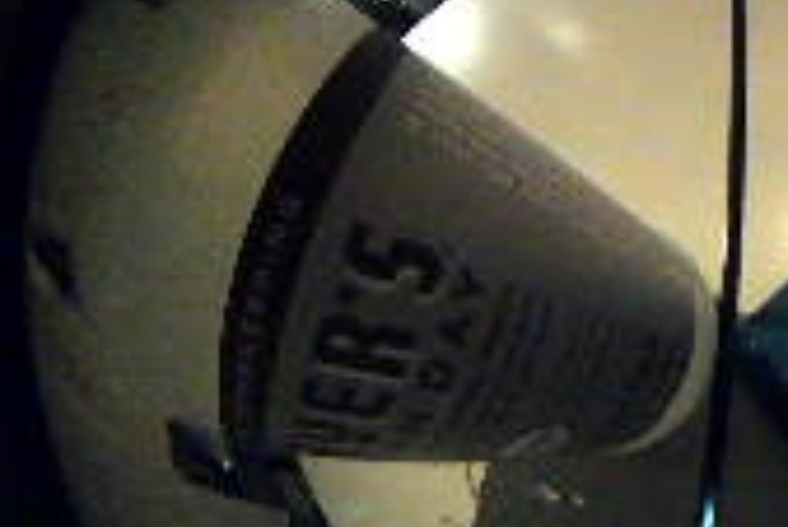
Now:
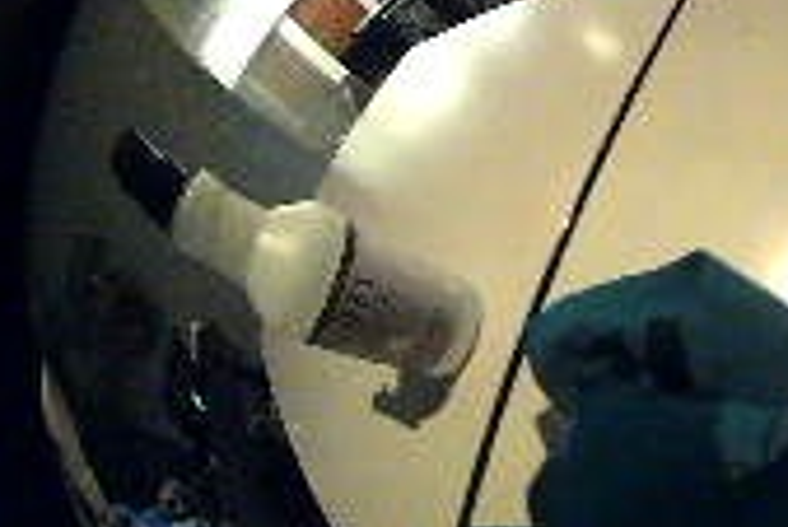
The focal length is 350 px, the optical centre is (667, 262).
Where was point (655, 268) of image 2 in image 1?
out of view
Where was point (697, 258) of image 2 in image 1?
out of view
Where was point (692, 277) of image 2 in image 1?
out of view
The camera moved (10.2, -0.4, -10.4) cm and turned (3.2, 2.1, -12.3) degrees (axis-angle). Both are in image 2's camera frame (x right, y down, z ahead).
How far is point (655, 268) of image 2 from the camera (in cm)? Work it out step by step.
Same point in image 1: out of view, so can't triangulate
Estimated depth: about 21.1 cm
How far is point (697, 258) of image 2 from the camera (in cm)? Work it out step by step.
Same point in image 1: out of view, so can't triangulate
Estimated depth: about 18.9 cm
